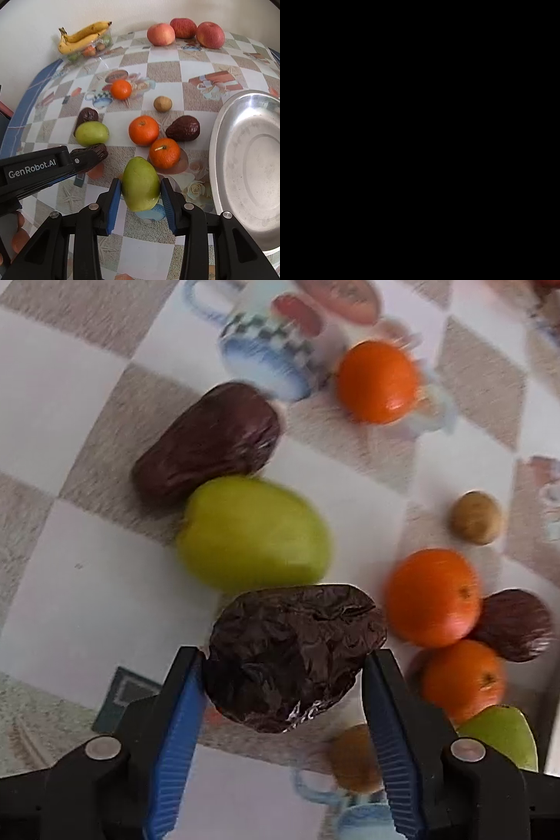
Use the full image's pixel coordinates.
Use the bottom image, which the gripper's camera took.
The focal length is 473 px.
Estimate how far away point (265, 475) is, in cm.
18.8
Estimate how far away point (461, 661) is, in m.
0.179
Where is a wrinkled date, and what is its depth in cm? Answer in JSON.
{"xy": [295, 656], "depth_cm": 11.4}
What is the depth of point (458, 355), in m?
0.247
